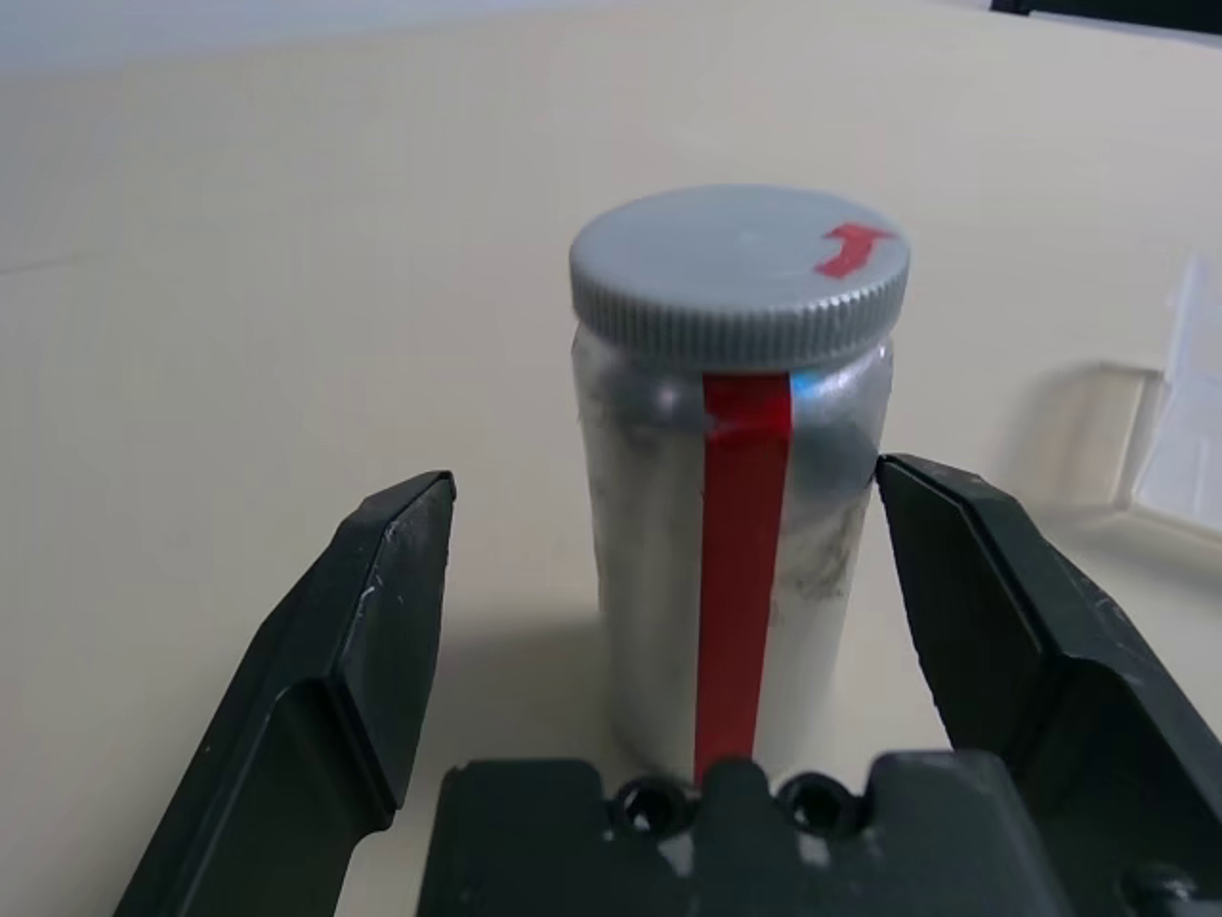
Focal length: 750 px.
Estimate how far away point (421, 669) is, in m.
0.105
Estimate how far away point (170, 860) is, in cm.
6.2
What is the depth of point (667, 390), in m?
0.101
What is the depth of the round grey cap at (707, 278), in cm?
10.1
